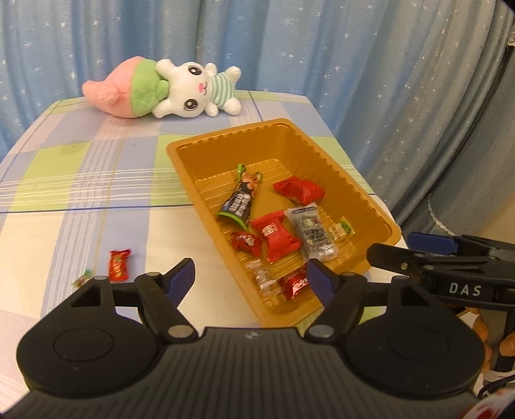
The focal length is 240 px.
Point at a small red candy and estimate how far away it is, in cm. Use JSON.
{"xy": [281, 242], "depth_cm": 28.6}
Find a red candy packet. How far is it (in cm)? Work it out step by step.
Pixel: (244, 240)
Opposite edges: (232, 237), (260, 247)
Size in the image = sqrt((260 - 232)**2 + (247 - 237)**2) = 30 px
True size ~ 3.8 cm
Depth = focal length * true size / size in the image = 240 * 3.8 / 30 = 30.4 cm
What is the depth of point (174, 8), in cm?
41.7
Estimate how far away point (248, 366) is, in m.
0.048
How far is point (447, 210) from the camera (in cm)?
89.5
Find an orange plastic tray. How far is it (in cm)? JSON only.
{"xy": [276, 149], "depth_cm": 40.9}
